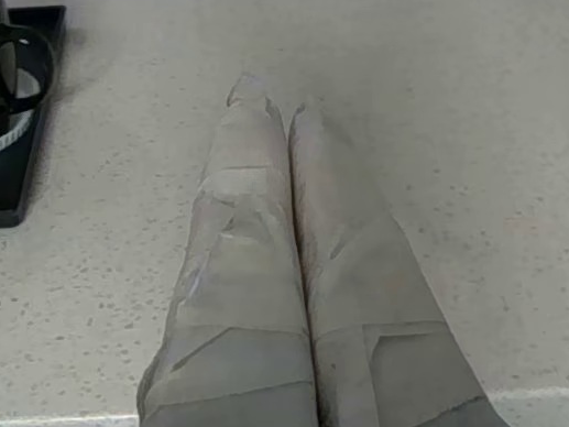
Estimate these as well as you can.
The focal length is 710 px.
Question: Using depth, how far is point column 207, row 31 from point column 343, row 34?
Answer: approximately 103mm

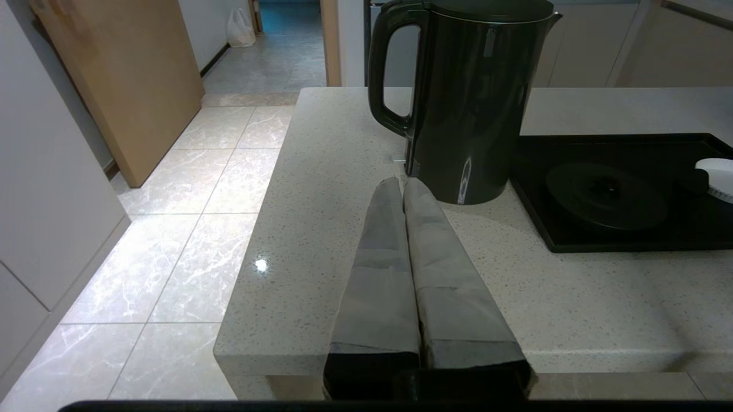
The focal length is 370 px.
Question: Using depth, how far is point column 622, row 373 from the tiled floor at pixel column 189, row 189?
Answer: approximately 2059mm

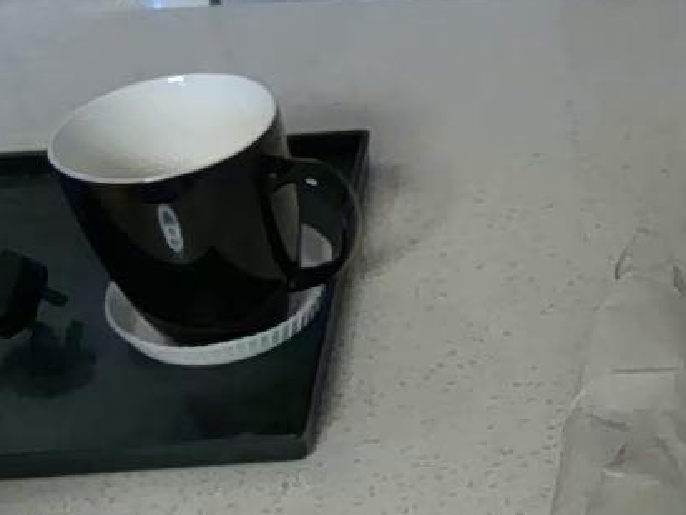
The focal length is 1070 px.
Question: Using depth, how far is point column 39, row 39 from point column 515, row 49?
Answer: approximately 300mm

